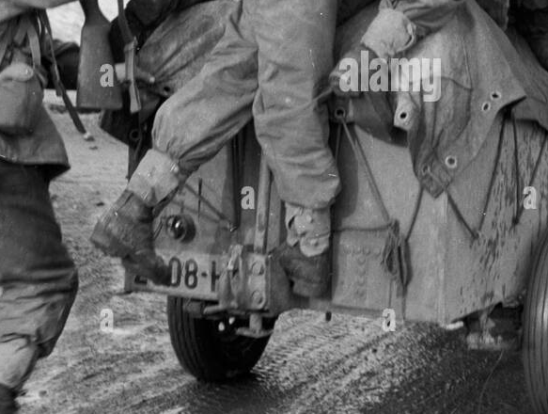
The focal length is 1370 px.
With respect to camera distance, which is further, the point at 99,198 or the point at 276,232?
the point at 99,198

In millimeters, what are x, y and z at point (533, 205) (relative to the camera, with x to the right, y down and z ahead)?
(973, -3, 5110)

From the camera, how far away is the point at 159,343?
6567mm

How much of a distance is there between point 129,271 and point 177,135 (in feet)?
2.03

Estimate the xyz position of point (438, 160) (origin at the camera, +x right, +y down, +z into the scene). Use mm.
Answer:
(543, -153, 4520)

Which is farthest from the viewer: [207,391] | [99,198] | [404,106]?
[99,198]

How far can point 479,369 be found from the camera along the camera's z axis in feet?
20.3

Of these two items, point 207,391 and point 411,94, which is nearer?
point 411,94

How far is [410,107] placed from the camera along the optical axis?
441 centimetres

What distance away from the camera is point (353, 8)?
15.8ft

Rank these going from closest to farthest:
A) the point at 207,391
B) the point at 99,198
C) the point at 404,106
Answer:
1. the point at 404,106
2. the point at 207,391
3. the point at 99,198

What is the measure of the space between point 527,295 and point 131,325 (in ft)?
8.03

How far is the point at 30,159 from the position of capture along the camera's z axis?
15.3ft

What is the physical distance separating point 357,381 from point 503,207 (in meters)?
1.46

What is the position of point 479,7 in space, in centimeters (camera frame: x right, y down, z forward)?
(76, -74, 504)

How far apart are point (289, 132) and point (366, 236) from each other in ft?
1.52

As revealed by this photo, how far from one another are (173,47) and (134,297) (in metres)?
2.56

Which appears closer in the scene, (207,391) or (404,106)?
(404,106)

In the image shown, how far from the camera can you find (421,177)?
452cm

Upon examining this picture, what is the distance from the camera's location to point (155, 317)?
23.1 ft

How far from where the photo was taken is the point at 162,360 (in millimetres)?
6316

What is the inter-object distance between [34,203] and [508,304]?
5.71 ft

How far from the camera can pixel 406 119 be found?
442 cm
